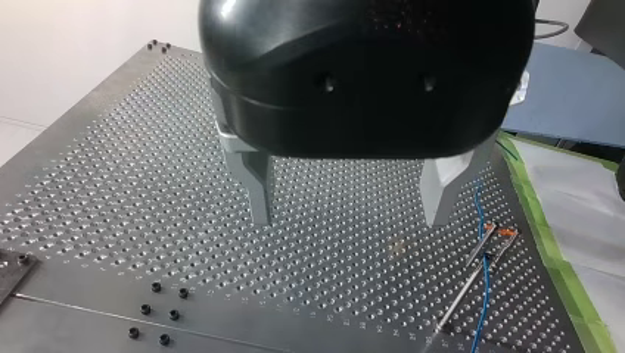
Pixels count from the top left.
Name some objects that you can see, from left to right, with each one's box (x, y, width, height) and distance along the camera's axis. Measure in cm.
green tape: [498, 132, 120, 221]; 59.6 cm
white paper sheet: [513, 141, 112, 212]; 88.1 cm

